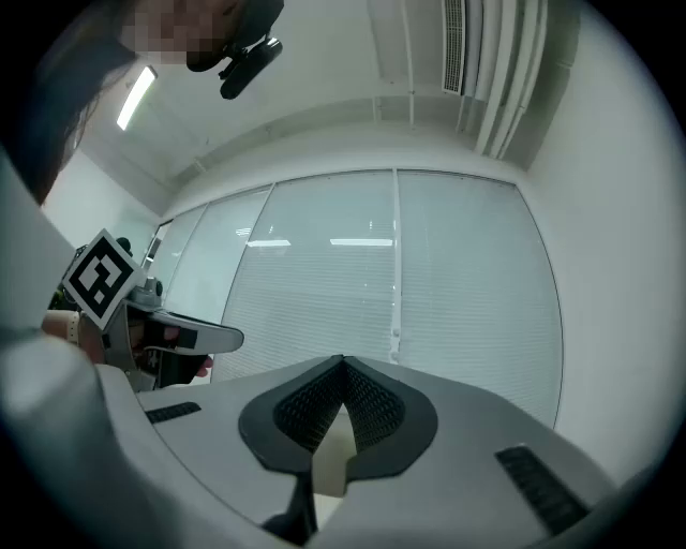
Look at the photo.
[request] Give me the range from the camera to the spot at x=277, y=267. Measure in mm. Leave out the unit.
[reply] 989
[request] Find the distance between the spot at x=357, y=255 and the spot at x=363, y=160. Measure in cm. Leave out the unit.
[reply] 103.8
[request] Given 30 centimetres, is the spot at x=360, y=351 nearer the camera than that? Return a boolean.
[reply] False
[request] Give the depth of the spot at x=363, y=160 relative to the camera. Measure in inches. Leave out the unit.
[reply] 52.3
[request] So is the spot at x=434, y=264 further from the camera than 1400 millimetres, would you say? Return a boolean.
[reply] False
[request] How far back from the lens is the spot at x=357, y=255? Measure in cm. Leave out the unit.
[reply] 92.5
